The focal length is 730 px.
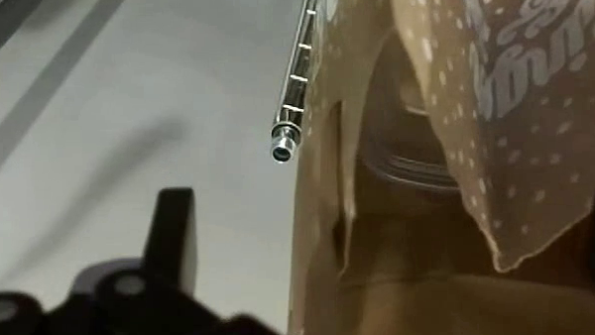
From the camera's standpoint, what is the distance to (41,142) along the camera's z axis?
77.3 cm

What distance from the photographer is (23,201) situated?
2.299ft

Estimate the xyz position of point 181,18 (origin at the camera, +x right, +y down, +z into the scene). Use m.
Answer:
(-0.164, -0.212, 1.018)

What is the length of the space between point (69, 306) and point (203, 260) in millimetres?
575

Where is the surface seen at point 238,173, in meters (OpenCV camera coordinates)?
(-0.065, 0.007, 0.788)

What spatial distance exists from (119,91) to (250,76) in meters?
0.170

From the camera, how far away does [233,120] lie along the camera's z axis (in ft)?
2.813

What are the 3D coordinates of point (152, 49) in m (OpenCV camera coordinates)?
(-0.192, -0.156, 0.947)

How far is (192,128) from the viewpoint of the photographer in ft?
2.739

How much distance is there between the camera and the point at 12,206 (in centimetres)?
69.4

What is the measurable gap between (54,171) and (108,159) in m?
0.059

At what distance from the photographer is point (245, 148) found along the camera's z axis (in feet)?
2.698

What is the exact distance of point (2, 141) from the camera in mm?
762

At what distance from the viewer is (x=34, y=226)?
2.237 feet

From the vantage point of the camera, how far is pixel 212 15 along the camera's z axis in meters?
1.037
